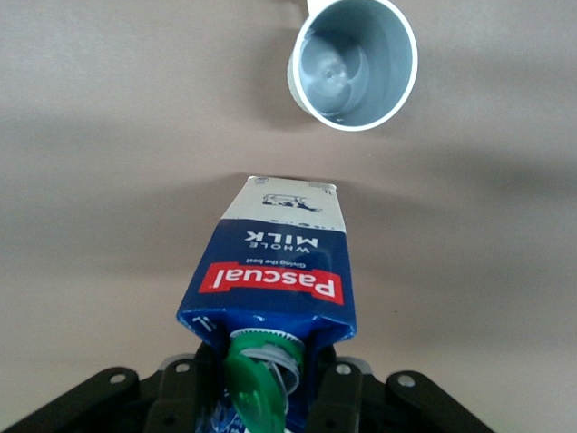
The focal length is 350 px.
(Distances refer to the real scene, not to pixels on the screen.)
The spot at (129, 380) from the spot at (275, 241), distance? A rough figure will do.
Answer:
86 mm
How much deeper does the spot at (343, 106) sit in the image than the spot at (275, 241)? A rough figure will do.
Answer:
152 mm
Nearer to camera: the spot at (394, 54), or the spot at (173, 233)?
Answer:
the spot at (394, 54)
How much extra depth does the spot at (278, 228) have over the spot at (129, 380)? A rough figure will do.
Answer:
78 mm
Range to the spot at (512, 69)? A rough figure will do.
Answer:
324 mm
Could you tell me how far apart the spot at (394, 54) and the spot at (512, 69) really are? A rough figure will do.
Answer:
152 mm
